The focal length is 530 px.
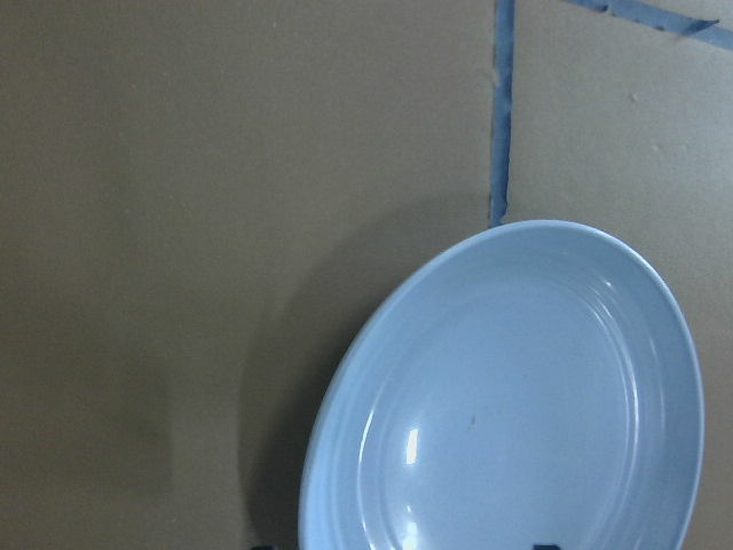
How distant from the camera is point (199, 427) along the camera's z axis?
177 millimetres

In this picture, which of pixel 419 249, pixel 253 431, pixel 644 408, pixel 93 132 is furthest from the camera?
pixel 644 408

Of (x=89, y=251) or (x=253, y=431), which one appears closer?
(x=89, y=251)

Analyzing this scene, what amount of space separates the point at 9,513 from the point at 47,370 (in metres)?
0.04

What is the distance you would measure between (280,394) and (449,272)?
0.07 m

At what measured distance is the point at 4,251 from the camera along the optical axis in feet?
0.50

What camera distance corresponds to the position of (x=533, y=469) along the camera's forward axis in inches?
9.18

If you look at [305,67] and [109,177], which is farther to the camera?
[305,67]

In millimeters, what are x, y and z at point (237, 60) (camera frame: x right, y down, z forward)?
(-43, -72, 177)

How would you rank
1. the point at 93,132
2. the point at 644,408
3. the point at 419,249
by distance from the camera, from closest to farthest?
the point at 93,132 < the point at 419,249 < the point at 644,408

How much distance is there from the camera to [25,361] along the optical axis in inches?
6.09

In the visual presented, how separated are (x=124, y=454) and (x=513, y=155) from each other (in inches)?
7.31

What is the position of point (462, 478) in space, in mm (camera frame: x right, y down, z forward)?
(39, 81, 216)

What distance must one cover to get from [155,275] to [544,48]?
0.19 m

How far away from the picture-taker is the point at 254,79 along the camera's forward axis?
0.18 m

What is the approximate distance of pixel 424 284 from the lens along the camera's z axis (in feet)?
0.60

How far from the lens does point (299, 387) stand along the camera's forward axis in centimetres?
19.1

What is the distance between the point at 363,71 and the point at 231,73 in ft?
0.16

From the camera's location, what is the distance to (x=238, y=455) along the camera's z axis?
183 mm

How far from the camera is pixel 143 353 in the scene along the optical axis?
0.17m

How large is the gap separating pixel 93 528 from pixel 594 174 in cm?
24.3

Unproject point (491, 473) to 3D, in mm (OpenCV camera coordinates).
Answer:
(52, 82, 223)

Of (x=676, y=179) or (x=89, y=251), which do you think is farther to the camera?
(x=676, y=179)
